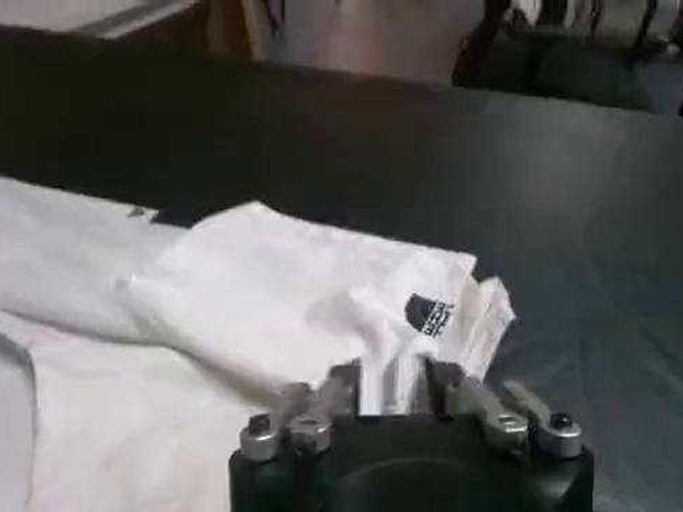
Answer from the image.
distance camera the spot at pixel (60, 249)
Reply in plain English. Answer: The camera sees the spot at pixel (60, 249) at a depth of 33.3 centimeters.
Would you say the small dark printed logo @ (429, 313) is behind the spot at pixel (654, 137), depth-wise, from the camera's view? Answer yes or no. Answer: no
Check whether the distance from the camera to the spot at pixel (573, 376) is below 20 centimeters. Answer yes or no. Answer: no
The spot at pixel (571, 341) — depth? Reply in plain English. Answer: The spot at pixel (571, 341) is at a depth of 25.8 centimeters.
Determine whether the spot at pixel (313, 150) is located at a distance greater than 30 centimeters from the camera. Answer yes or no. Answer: yes
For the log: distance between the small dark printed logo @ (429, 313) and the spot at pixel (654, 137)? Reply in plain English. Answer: The distance of the small dark printed logo @ (429, 313) from the spot at pixel (654, 137) is about 36.3 centimeters.
